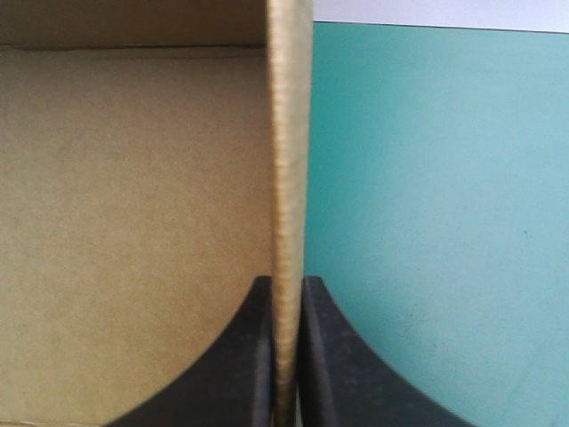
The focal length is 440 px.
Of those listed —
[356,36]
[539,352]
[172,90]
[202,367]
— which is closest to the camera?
[202,367]

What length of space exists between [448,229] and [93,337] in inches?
11.96

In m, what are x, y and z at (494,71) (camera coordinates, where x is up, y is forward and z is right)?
(0.122, 0.447, 0.213)

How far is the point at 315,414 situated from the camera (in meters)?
0.072

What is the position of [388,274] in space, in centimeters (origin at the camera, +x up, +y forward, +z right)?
(-7.3, 39.1, 9.3)

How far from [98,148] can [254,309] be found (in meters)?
0.137

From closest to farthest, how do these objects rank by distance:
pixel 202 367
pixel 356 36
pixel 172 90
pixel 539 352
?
pixel 202 367, pixel 172 90, pixel 539 352, pixel 356 36

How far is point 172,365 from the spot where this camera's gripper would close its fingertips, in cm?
10.7

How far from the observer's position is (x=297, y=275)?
0.292 ft

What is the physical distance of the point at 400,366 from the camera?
359 mm

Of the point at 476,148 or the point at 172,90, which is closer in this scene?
the point at 172,90

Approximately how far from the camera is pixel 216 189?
19.6 centimetres

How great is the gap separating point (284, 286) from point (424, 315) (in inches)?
12.51

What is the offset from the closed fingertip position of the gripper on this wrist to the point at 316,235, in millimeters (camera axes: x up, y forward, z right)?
(-9, 303, 30)

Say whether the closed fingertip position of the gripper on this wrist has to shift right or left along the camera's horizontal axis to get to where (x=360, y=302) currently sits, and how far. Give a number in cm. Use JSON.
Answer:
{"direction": "right", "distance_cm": 6.6}

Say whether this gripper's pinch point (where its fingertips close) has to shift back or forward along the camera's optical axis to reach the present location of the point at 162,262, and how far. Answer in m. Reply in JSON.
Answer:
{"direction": "forward", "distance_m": 0.078}

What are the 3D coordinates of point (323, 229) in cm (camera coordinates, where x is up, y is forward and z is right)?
(-3.5, 42.6, 3.8)

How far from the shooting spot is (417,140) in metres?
0.439

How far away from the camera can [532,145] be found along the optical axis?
1.328 feet

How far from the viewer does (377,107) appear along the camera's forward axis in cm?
46.7

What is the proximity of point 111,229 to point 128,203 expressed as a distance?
0.014 meters

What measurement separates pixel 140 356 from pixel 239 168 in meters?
0.098

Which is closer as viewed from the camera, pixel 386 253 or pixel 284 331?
pixel 284 331

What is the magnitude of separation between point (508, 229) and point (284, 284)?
0.351 metres

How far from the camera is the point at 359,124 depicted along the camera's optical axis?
46.5 centimetres

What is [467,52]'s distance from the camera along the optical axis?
465 mm

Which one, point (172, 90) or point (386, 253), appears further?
point (386, 253)
